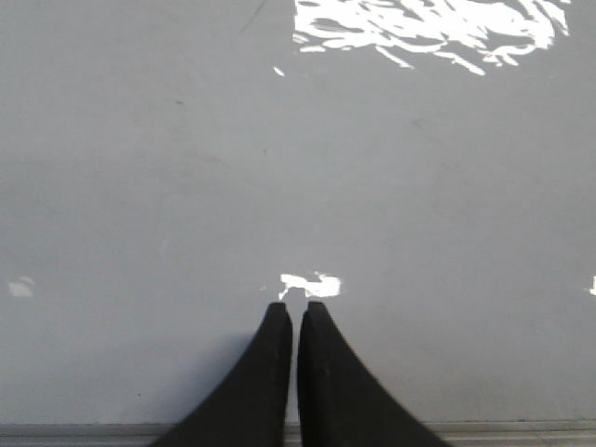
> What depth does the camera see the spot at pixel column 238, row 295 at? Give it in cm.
Looks like 14.7 cm.
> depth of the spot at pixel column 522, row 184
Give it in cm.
Estimated at 16.0 cm.
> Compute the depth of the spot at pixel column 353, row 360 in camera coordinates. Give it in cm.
Maybe 8.4 cm.
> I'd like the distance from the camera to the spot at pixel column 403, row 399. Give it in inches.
Roughly 5.8 in from the viewpoint.
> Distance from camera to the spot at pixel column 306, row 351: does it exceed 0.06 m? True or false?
true
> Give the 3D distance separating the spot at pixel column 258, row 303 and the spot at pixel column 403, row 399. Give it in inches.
Best guess: 2.2 in.
